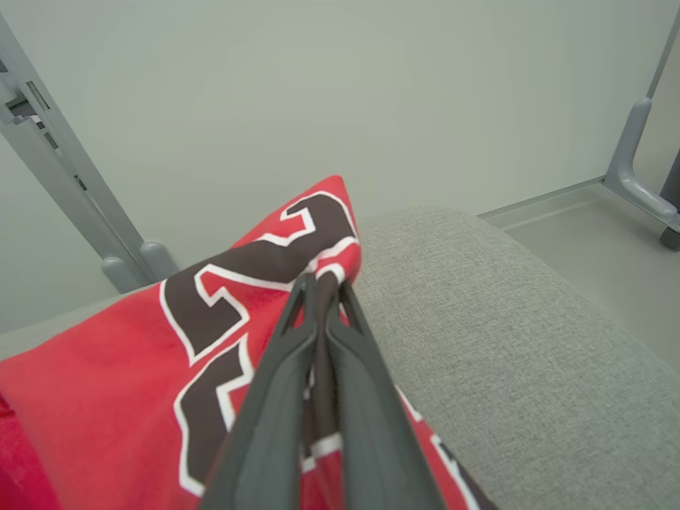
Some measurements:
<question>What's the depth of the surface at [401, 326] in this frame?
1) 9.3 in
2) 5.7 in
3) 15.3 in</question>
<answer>1</answer>
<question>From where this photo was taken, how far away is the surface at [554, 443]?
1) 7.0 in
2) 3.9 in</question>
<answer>1</answer>
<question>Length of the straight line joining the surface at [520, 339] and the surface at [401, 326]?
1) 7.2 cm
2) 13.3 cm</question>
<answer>1</answer>
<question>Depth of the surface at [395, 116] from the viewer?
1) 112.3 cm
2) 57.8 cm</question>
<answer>2</answer>
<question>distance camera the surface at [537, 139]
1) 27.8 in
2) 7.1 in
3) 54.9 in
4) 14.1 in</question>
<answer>1</answer>
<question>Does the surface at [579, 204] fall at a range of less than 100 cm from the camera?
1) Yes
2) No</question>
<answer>1</answer>
